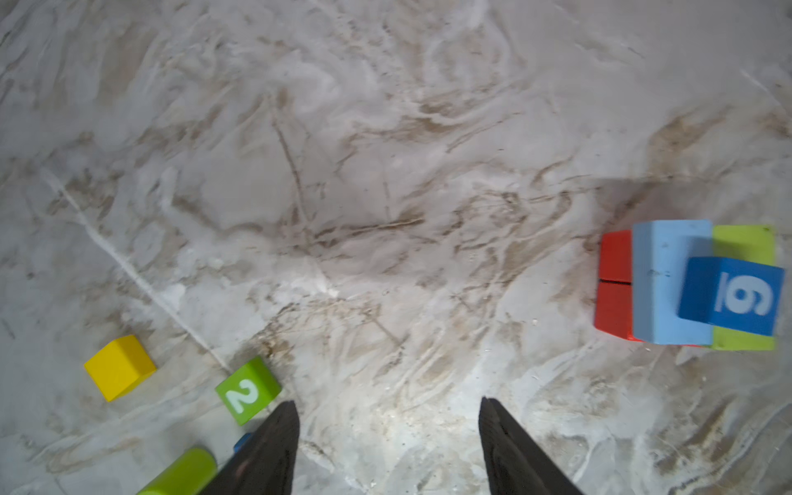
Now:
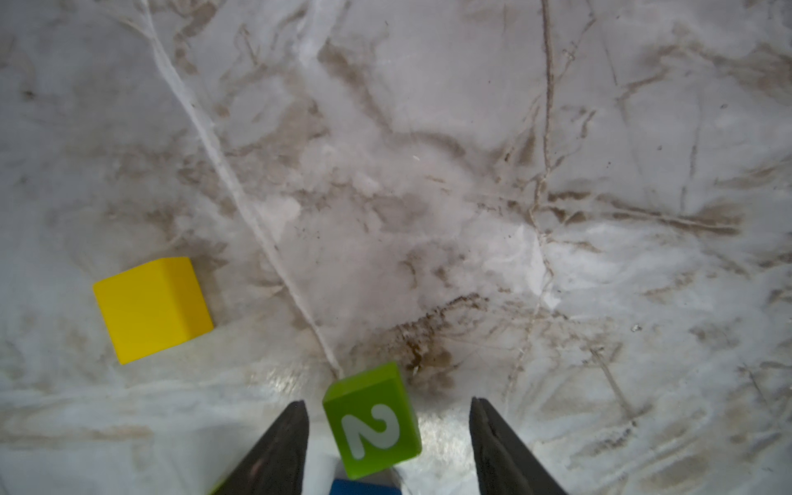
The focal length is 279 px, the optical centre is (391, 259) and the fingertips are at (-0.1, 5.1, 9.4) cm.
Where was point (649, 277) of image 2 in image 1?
[383, 262]
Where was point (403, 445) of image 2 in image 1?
[261, 398]
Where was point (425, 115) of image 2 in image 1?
[236, 215]
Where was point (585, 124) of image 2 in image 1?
[322, 191]
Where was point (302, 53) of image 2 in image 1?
[163, 205]
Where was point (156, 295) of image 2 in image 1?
[116, 359]
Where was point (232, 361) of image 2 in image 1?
[171, 384]
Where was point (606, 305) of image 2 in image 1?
[364, 285]
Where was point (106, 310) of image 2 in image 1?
[95, 377]
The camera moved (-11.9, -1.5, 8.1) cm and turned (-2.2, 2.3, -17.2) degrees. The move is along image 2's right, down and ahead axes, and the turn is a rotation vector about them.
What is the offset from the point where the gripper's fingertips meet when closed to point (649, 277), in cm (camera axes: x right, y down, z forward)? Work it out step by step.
Same point in image 1: (383, 262)
Lens distortion: small
Corrected for the turn = (383, 262) rotated by (2.2, -2.3, 17.2) degrees = (373, 247)
Parallax in x = 373 - 649 = -276 px
Pixels from centre = 373 - 391 = -18 px
Depth = (focal length · move right - pixels from centre · move ahead) / parallax = (279 · (-11.9) - (-18) · 8.1) / (-276) = (-3320.1 - (-145.8)) / (-276) = -3174.3 / (-276) = 11.5 cm
Right of the camera = (x - centre x) · depth / focal length = (649 - 391) · 11.5 / 279 = 10.6 cm
Down from the camera = (y - centre y) · depth / focal length = (277 - 259) · 11.5 / 279 = 0.7 cm
Offset = (right, down, depth) - fingertips = (10.6, 0.7, 11.5) - (-0.1, 5.1, 9.4) = (10.7, -4.4, 2.1) cm
Would the fingertips close on that exact spot? no
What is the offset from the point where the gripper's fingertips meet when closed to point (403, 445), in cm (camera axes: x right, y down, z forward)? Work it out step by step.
Same point in image 1: (261, 398)
Lens distortion: small
Corrected for the turn = (261, 398) rotated by (2.2, -2.3, 17.2) degrees = (215, 342)
Parallax in x = 215 - 403 = -188 px
Pixels from centre = 215 - 391 = -176 px
Depth = (focal length · move right - pixels from centre · move ahead) / parallax = (279 · (-11.9) - (-176) · 8.1) / (-188) = (-3320.1 - (-1425.6)) / (-188) = -1894.5 / (-188) = 10.1 cm
Right of the camera ≈ 0.5 cm
Down from the camera ≈ 6.3 cm
Offset = (right, down, depth) - fingertips = (0.5, 6.3, 10.1) - (-0.1, 5.1, 9.4) = (0.6, 1.2, 0.7) cm
Would the fingertips close on that exact spot? maybe
